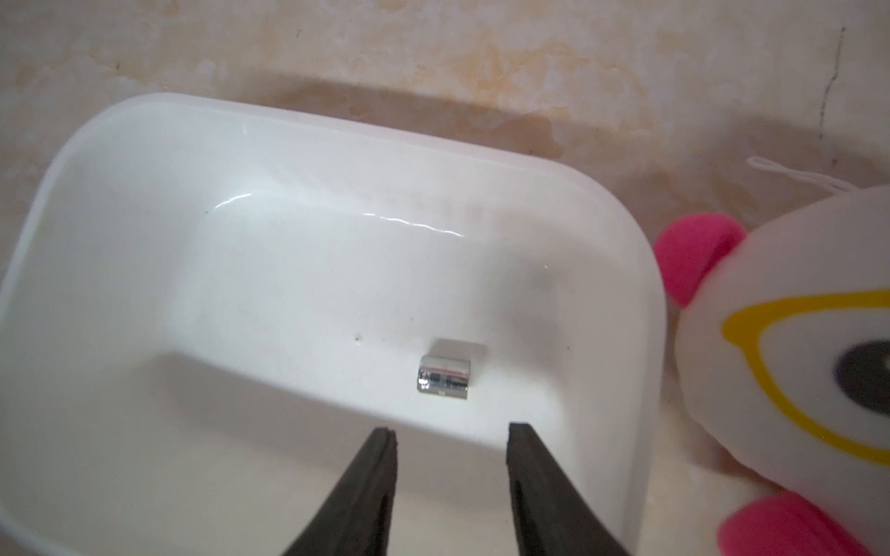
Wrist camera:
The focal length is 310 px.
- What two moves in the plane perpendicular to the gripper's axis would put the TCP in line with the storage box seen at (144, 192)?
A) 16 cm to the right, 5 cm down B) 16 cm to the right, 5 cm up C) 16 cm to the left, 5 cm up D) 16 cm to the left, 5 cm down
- C
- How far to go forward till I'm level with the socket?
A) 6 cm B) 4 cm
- A
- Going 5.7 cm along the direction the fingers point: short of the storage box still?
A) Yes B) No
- A
